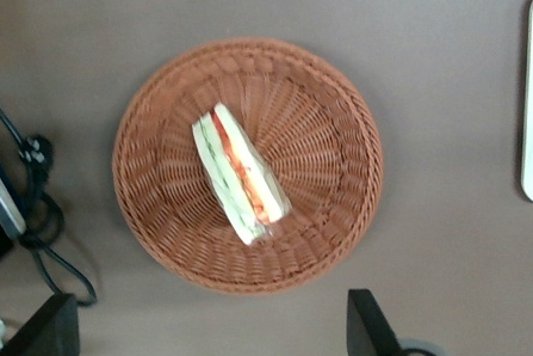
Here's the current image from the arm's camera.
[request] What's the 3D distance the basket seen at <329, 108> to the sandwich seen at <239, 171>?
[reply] 12.8 cm.
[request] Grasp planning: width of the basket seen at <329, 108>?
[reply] 29.2 cm.
